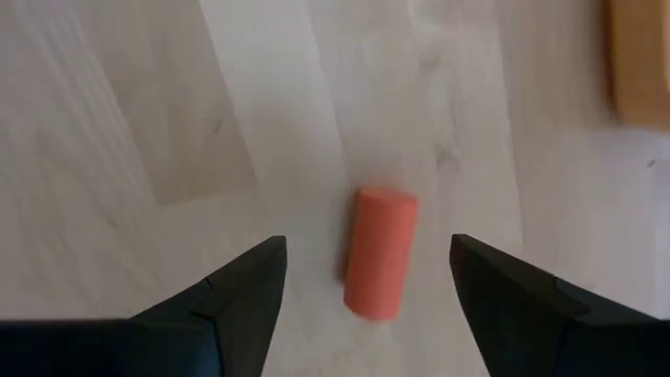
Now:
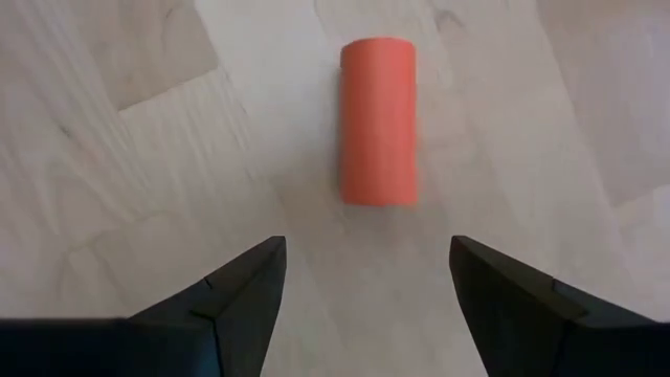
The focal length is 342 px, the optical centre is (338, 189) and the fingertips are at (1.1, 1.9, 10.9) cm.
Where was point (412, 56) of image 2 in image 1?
[415, 214]
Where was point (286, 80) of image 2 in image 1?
[307, 202]
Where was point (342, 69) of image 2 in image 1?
[355, 205]
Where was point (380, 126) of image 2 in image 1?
[383, 268]
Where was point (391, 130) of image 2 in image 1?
[390, 272]
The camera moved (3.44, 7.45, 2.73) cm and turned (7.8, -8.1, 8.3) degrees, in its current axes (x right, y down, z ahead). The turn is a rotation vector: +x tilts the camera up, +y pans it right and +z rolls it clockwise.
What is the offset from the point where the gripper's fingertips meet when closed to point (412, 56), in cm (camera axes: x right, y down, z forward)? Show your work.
Match in image 1: (415, 214)
Lens distortion: small
Without the rotation = (415, 214) rotated by (-7.8, 8.1, -8.3) degrees = (476, 248)
Disparity in y = 248 - 56 = 192 px
Pixels from centre = 248 - 189 = 59 px
Depth = (focal length · move down - pixels from centre · move ahead) / disparity = (342 · 7.45 - 59 · 2.73) / 192 = (2547.9 - 161.07) / 192 = 2386.83 / 192 = 12.4 cm
Right of the camera = (x - centre x) · depth / focal length = (412 - 338) · 12.4 / 342 = 2.7 cm
Down from the camera = (y - centre y) · depth / focal length = (56 - 189) · 12.4 / 342 = -4.8 cm
Offset = (right, down, depth) - fingertips = (2.7, -4.8, 12.4) - (1.1, 1.9, 10.9) = (1.6, -6.7, 1.5) cm
Between the fingers? no
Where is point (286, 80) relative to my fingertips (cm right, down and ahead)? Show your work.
Match in image 1: (307, 202)
Lens distortion: small
Without the rotation = (307, 202) rotated by (-7.8, 8.1, -8.3) degrees = (361, 250)
Disparity in y = 250 - 80 = 170 px
Pixels from centre = 250 - 189 = 61 px
Depth = (focal length · move down - pixels from centre · move ahead) / disparity = (342 · 7.45 - 61 · 2.73) / 170 = (2547.9 - 166.53) / 170 = 2381.37 / 170 = 14.0 cm
Right of the camera = (x - centre x) · depth / focal length = (286 - 338) · 14.0 / 342 = -2.1 cm
Down from the camera = (y - centre y) · depth / focal length = (80 - 189) · 14.0 / 342 = -4.5 cm
Offset = (right, down, depth) - fingertips = (-2.1, -4.5, 14.0) - (1.1, 1.9, 10.9) = (-3.2, -6.4, 3.1) cm
Between the fingers? no
